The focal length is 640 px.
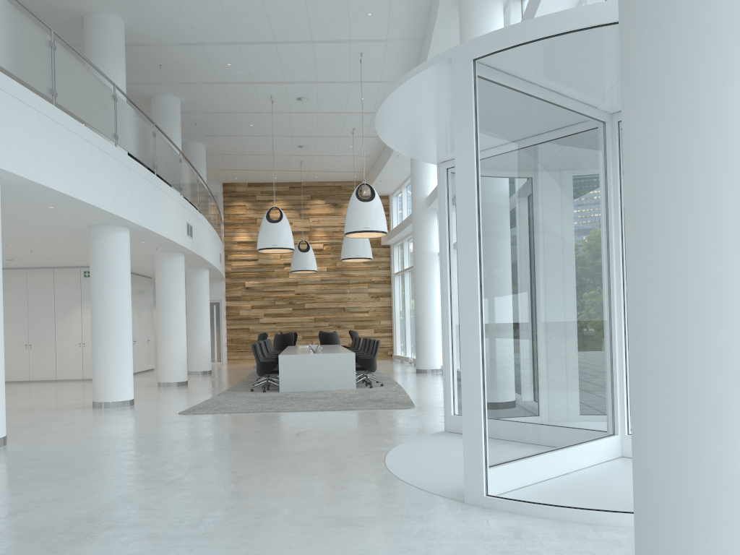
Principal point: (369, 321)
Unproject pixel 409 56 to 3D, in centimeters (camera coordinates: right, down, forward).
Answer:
(80, -538, 1299)

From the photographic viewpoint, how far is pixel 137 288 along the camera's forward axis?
65.4 ft

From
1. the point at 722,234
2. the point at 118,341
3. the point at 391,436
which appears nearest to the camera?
the point at 722,234

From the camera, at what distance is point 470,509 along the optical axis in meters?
4.32

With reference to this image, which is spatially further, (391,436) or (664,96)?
(391,436)

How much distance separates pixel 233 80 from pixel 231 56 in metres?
1.28

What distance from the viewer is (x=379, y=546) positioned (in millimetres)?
3633

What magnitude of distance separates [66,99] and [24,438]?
177 inches

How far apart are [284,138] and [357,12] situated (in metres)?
7.55

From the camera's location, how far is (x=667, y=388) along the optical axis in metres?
2.17

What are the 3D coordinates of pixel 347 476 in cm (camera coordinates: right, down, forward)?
(-18, 129, 536)

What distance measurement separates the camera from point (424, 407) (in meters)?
9.68

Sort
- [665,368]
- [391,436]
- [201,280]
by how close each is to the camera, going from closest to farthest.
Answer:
1. [665,368]
2. [391,436]
3. [201,280]

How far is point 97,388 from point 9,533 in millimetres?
7140

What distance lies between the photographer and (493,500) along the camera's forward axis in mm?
4295

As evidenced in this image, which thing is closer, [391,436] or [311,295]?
[391,436]

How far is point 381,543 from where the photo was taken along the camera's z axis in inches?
145

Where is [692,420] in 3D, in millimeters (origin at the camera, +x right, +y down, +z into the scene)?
(1059, 323, 2103)

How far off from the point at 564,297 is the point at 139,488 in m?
3.60

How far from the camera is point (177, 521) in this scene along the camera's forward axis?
4.23m

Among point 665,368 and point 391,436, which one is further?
point 391,436

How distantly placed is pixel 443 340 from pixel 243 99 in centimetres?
1015

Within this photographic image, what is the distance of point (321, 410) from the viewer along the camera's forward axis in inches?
379
